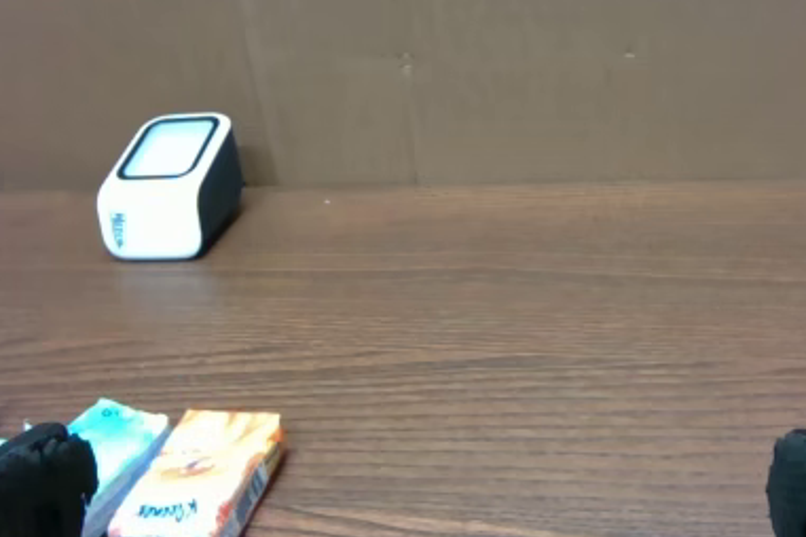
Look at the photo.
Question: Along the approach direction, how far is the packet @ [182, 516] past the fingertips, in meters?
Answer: Looks like 0.137 meters.

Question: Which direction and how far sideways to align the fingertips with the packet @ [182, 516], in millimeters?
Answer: My estimate is 111 millimeters to the left.

